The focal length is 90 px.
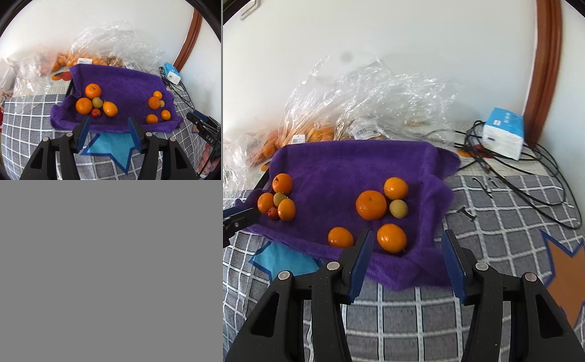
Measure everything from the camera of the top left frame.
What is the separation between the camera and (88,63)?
28.8 cm

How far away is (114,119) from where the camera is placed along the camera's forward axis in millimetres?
202

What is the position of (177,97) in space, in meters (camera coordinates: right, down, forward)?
(0.336, 0.005, 0.317)

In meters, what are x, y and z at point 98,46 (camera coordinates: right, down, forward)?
(-0.044, -0.201, 0.299)

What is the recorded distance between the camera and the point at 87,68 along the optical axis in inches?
10.46

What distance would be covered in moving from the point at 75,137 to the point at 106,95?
7.08 inches

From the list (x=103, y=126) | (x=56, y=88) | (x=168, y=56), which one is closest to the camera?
(x=103, y=126)

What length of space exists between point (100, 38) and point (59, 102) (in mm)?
277

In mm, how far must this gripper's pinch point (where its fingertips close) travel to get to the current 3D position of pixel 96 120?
71

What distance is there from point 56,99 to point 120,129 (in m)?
0.182

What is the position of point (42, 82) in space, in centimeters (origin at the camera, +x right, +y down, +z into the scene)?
(-20.3, -4.2, 19.8)

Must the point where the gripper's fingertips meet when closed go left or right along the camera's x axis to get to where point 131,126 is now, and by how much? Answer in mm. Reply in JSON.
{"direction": "right", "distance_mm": 27}

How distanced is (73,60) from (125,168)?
0.377 metres

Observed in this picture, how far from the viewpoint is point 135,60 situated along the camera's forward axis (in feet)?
1.064

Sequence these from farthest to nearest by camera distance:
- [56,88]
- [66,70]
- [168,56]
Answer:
1. [168,56]
2. [66,70]
3. [56,88]

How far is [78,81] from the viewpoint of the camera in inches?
9.21

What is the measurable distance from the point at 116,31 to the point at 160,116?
31.1 centimetres

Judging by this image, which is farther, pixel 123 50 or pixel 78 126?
pixel 123 50

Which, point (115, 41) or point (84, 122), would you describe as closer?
point (84, 122)

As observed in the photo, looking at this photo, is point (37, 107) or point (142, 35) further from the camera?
point (142, 35)

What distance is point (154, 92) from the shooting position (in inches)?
10.36

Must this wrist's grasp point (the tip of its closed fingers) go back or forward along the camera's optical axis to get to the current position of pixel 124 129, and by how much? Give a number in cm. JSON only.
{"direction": "forward", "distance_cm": 3.3}

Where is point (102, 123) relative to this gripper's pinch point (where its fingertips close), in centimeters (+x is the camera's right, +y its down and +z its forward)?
(-1.5, 2.8, 5.9)

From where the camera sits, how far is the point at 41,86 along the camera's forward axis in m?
0.196

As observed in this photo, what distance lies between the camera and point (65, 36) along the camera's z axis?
268mm

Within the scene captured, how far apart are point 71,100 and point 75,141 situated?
13.9 centimetres

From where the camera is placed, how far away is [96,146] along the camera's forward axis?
0.159m
